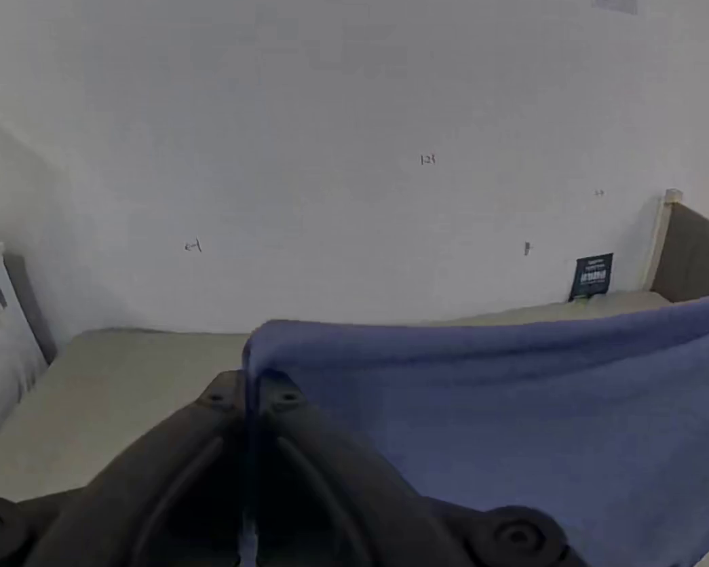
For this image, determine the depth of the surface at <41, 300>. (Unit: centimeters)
100.7 centimeters

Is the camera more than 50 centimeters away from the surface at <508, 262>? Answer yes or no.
yes

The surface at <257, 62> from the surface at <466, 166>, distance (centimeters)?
58.7 centimeters

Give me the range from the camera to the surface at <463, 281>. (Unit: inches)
44.4 inches

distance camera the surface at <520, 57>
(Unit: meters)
0.838 meters

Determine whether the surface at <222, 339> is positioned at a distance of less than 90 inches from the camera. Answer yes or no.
yes

